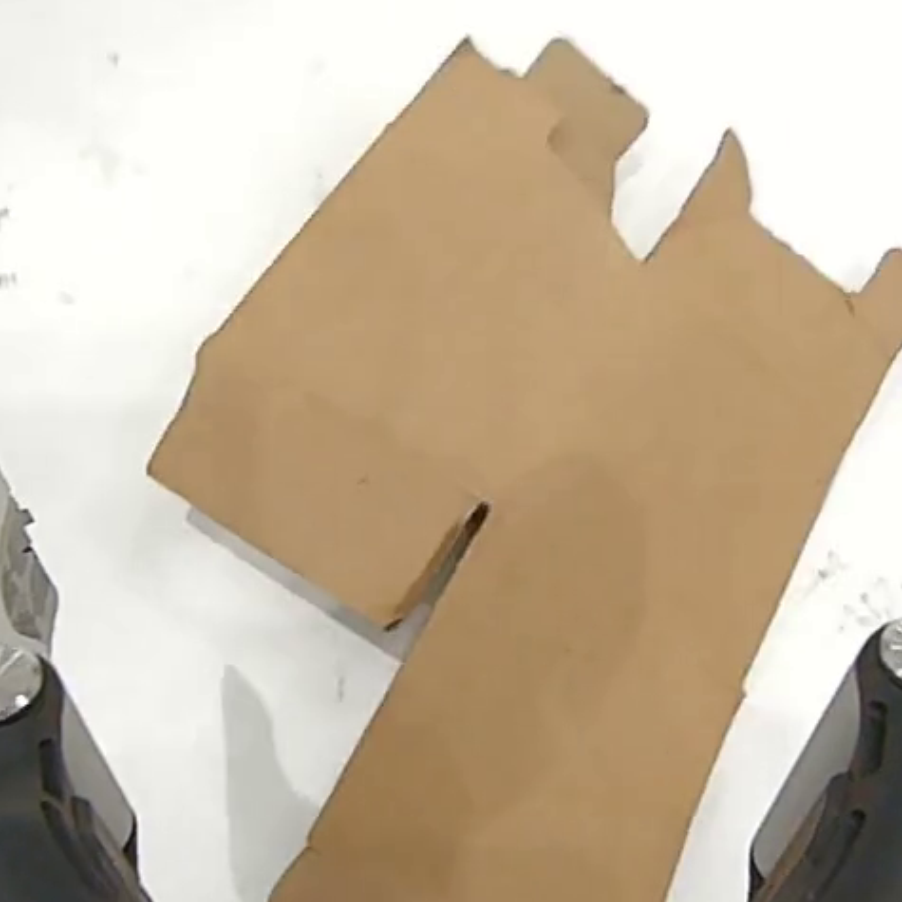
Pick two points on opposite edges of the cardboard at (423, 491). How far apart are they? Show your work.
Actual size ≈ 15.7 cm
Edge pixels: (189, 389), (760, 638)
Size in the image = √((760 - 189)² + (638 - 389)²) = 623 px
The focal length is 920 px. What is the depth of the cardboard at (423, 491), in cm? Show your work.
Distance from the camera = focal length · actual size / size in the image = 920 · 15.7 / 623 = 23.2 cm
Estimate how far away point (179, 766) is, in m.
0.212
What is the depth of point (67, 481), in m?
0.237
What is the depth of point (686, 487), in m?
0.240
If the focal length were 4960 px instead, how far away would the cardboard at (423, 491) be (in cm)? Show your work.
Distance from the camera = focal length · actual size / size in the image = 4960 · 15.7 / 623 = 125.0 cm
